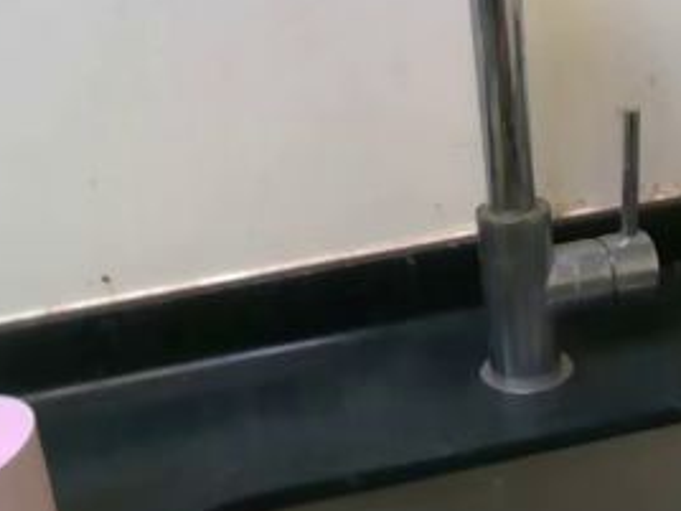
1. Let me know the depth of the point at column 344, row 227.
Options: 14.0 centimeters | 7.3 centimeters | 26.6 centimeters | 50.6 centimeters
50.6 centimeters
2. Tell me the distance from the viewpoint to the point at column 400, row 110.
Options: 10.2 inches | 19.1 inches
19.1 inches
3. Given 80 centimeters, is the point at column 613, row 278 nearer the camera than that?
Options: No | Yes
Yes
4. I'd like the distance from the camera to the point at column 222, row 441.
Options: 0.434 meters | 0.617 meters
0.434 meters
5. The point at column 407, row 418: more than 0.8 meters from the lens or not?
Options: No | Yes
No
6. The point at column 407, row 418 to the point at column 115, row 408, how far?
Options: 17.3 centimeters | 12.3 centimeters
17.3 centimeters
